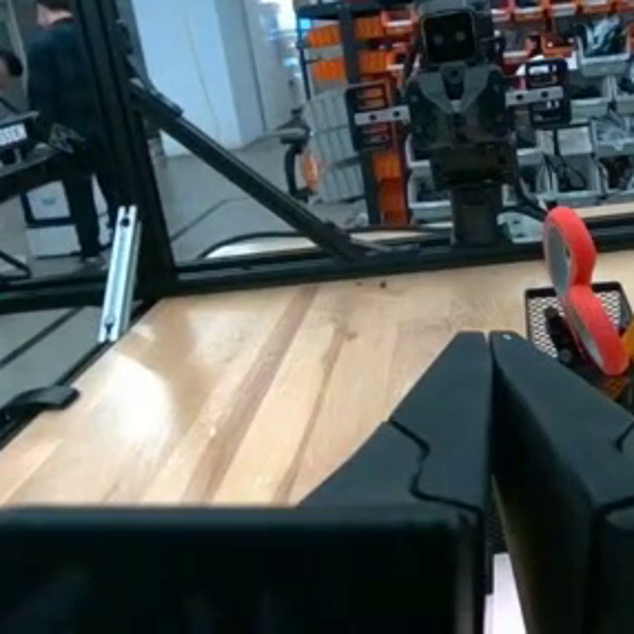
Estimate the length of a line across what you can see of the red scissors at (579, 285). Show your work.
Real span ~ 7.0 cm
Edges: (556, 209), (606, 373)
Span in the image = sqrt((606 - 556)**2 + (373 - 209)**2) = 171 px
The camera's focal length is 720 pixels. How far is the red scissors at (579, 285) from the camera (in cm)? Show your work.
Distance = focal length * real span / span in the image = 720 * 7.0 / 171 = 29.5 cm
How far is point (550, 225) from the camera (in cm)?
29.8
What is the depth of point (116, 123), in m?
0.720
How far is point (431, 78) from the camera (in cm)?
57.4
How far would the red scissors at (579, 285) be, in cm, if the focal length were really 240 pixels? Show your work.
Distance = focal length * real span / span in the image = 240 * 7.0 / 171 = 9.8 cm
